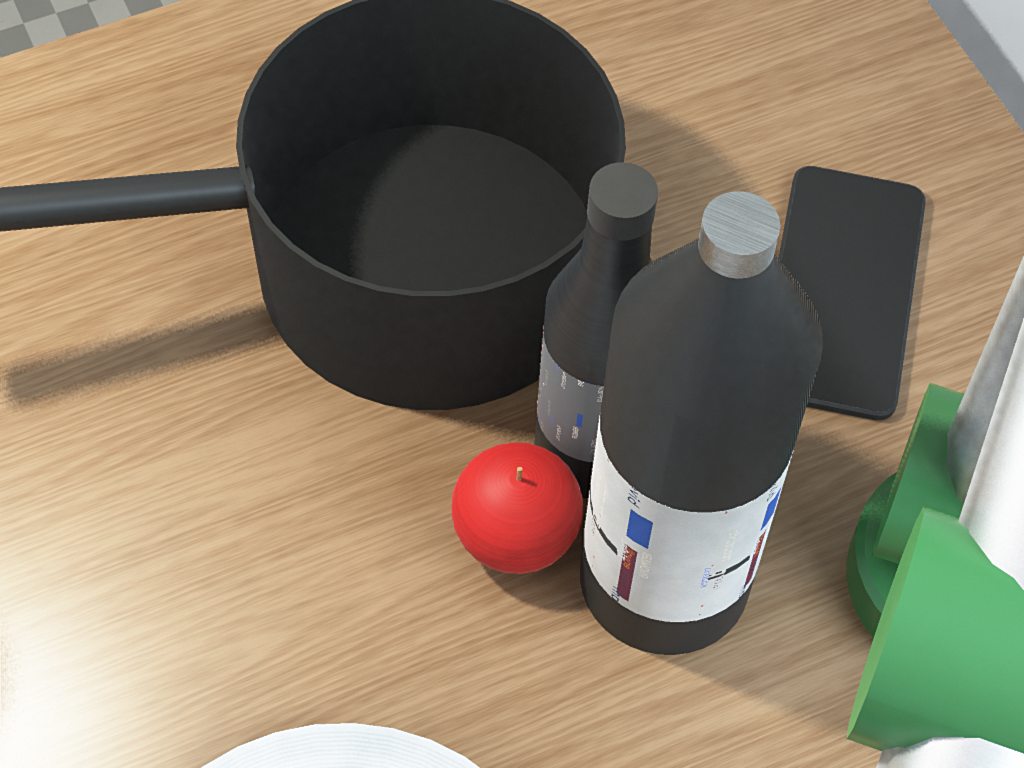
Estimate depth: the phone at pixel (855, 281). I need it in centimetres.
I'd say 113.7 cm.
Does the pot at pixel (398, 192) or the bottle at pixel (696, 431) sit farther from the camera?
The pot is deeper.
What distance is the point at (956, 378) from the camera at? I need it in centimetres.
Its depth is about 111.6 cm.
